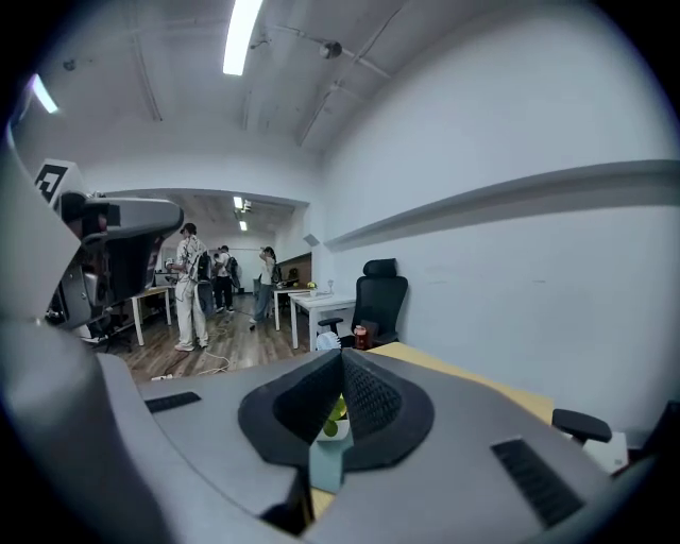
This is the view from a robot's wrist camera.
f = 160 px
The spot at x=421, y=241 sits 3.8 feet from the camera.
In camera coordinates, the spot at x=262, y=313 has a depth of 10.5 feet.
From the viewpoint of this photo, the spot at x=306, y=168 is 7.8 feet away.
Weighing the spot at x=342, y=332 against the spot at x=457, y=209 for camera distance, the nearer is the spot at x=457, y=209.
